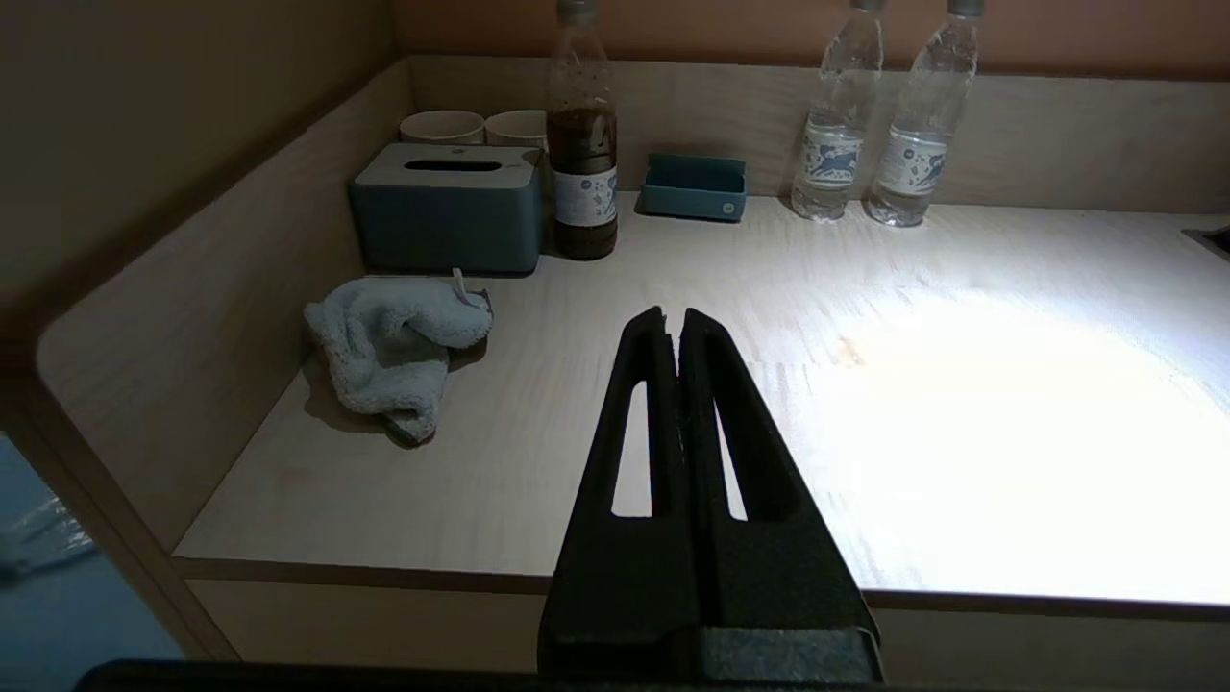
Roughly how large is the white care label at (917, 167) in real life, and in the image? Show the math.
Physical span: about 6.3 cm
Edges: (882, 158), (940, 173)
Span in pixels = sqrt((940 - 882)^2 + (173 - 158)^2) = 60 px
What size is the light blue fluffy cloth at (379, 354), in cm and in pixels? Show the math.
Physical span: about 10.7 cm
Edges: (352, 409), (417, 278)
Span in pixels = sqrt((417 - 352)^2 + (409 - 278)^2) = 146 px
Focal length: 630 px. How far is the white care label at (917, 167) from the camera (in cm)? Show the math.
Depth = focal length * physical span / span in pixels = 630 * 6.3 / 60 = 66.2 cm
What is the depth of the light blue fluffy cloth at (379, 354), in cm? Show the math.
Depth = focal length * physical span / span in pixels = 630 * 10.7 / 146 = 46.2 cm
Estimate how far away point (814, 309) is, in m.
0.561
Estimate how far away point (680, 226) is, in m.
0.687
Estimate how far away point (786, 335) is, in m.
0.528
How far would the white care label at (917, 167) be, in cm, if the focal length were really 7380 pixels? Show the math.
Depth = focal length * physical span / span in pixels = 7380 * 6.3 / 60 = 774.9 cm
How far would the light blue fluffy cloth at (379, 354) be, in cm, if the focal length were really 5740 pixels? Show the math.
Depth = focal length * physical span / span in pixels = 5740 * 10.7 / 146 = 420.7 cm
